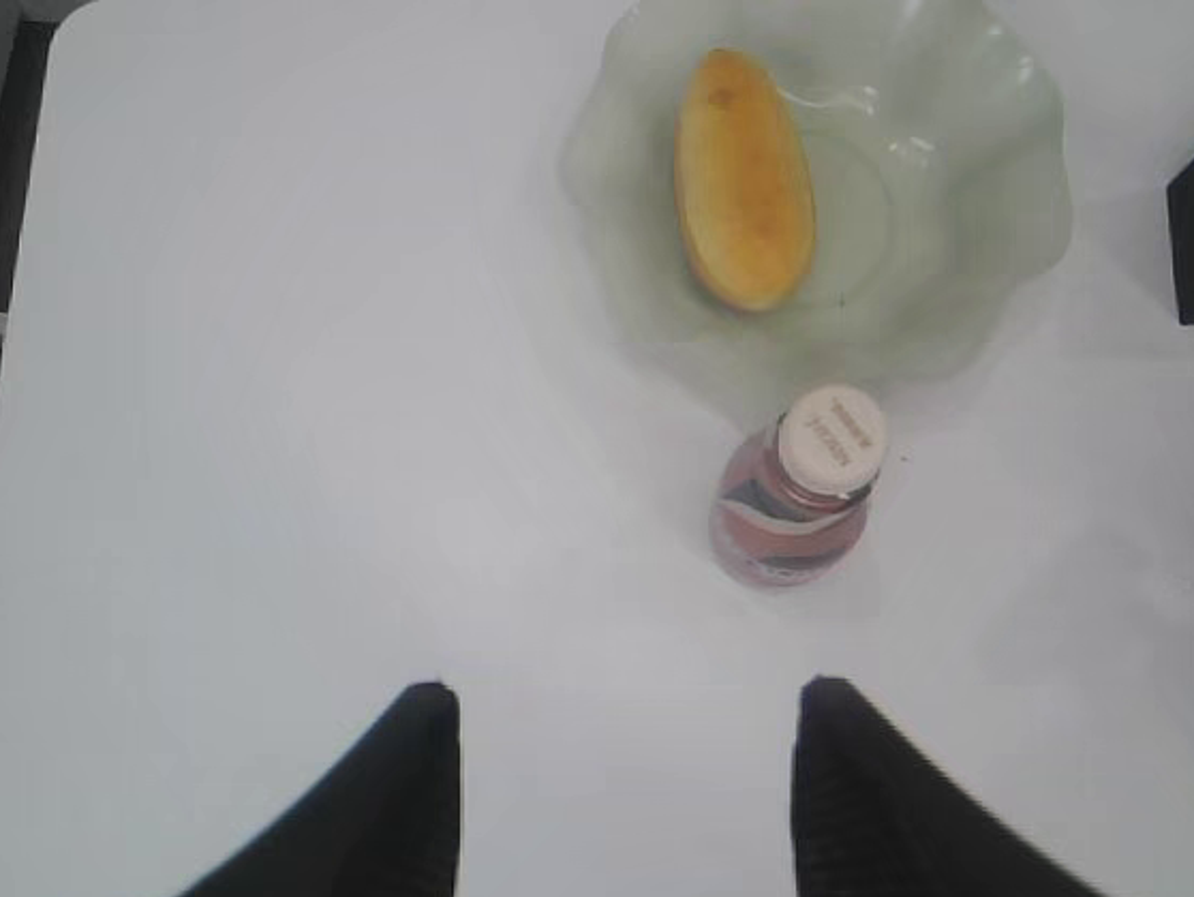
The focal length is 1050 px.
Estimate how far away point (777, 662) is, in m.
0.462
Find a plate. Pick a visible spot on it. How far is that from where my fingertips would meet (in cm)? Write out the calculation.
Where the fingertips would meet: at (627, 754), depth ~ 12.0 cm
Plate: at (946, 234), depth ~ 49.5 cm
Forward = object depth - fingertip depth = 49.5 - 12.0 = 37.5 cm
Right of the fingertips ~ 15.7 cm
Down from the fingertips ~ -14.6 cm
Distance = sqrt(forward**2 + right**2 + down**2) = sqrt(37.5**2 + 15.7**2 + (-14.6)**2) = 43.2 cm
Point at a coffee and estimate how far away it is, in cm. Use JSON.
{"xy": [799, 489], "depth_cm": 33.0}
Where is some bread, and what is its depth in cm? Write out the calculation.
Location: (739, 183)
Edge pixels: (726, 50), (759, 312)
Size in the image = sqrt((759 - 726)**2 + (312 - 50)**2) = 264 px
Real size ~ 11.7 cm
Distance = focal length * real size / size in the image = 1050 * 11.7 / 264 = 46.5 cm
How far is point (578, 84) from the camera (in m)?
0.529
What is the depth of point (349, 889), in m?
0.078
